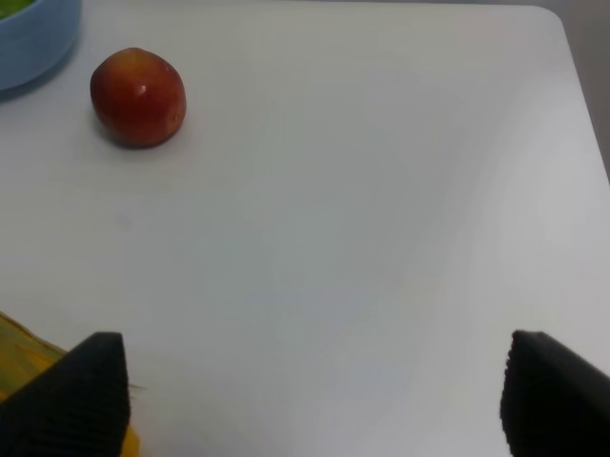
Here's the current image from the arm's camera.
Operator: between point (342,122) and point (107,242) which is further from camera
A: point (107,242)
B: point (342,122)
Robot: B
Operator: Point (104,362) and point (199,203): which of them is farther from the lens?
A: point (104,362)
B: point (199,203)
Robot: B
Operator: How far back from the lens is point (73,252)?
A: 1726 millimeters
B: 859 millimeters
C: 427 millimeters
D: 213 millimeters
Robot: C
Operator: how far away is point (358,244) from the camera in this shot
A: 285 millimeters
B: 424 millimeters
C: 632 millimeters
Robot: B
